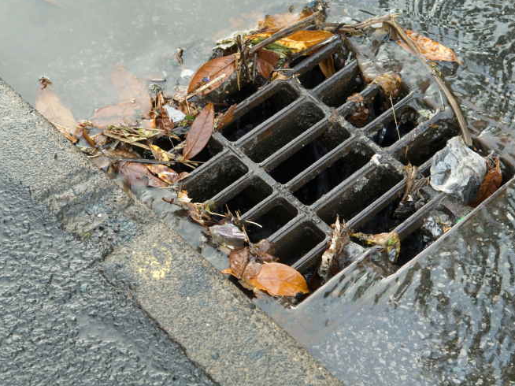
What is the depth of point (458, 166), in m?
2.139
